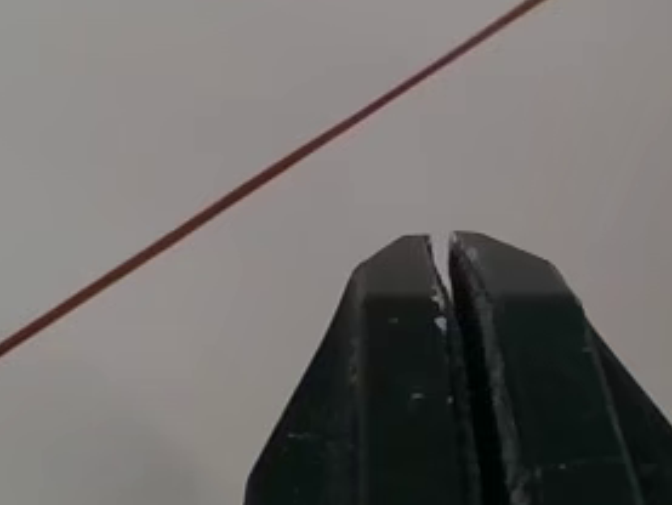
The estimated depth of pixel column 474, row 496 from the camera is 0.065 meters.
The estimated depth of pixel column 651, row 498 from the camera is 0.065 meters.
The estimated depth of pixel column 403, row 127 from the camera is 0.182 meters.
The estimated depth of pixel column 661, row 469 from the camera is 0.069 meters.
The estimated depth of pixel column 270, row 494 from the camera is 0.065 meters.
The estimated depth of pixel column 3, row 435 from the camera is 0.132 meters.
Looking through the camera, pixel column 214, row 231 is about 0.160 meters away.
